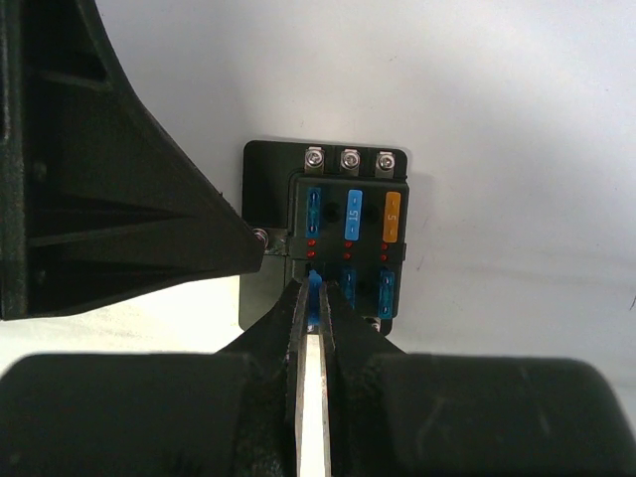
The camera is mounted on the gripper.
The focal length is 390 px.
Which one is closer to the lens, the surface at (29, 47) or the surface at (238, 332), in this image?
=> surface at (29, 47)
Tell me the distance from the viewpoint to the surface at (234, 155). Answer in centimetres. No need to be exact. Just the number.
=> 17
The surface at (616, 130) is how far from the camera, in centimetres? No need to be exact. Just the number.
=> 18
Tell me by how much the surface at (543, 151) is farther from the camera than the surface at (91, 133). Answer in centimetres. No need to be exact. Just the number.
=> 8
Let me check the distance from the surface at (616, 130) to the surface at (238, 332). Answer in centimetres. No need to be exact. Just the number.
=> 20
